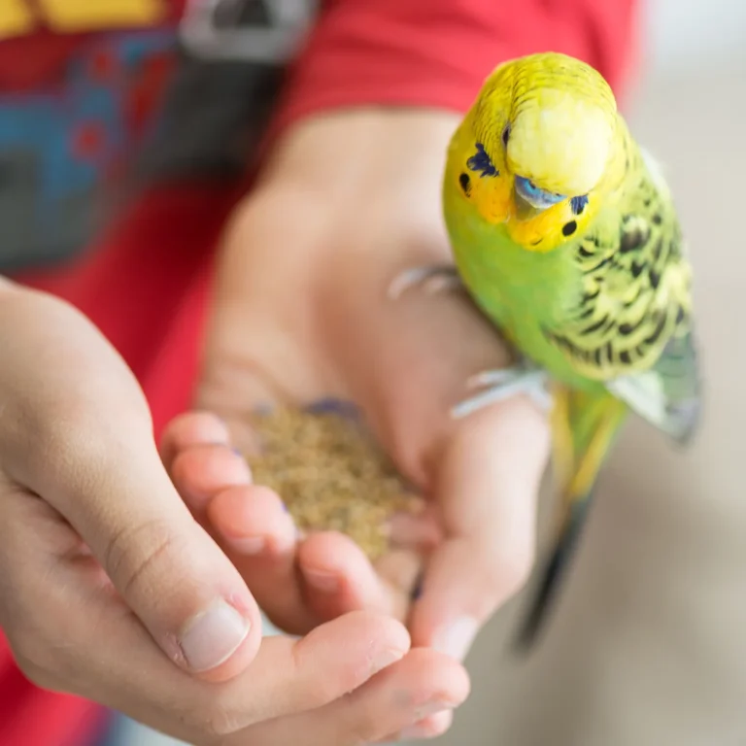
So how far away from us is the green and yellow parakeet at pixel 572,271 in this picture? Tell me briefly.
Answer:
Roughly 10.9 inches from the viewpoint.
